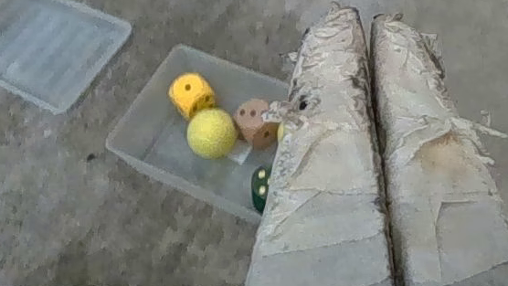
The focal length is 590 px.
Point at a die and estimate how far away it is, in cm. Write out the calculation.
Position in the image: (258, 130)
Edges: (245, 101), (267, 146)
Size in the image = sqrt((267 - 245)^2 + (146 - 101)^2) = 50 px
Actual size: about 6.7 cm
Distance from the camera = focal length * actual size / size in the image = 590 * 6.7 / 50 = 79.1 cm
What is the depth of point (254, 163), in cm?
80.0
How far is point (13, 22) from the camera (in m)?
1.006
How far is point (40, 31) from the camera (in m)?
0.985
